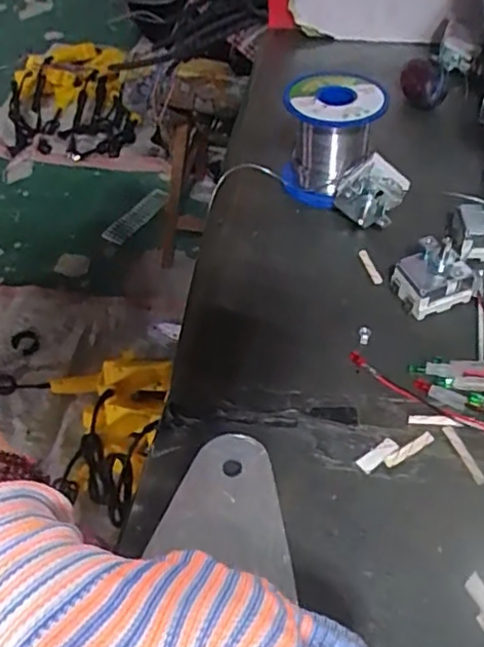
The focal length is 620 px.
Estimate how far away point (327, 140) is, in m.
0.381
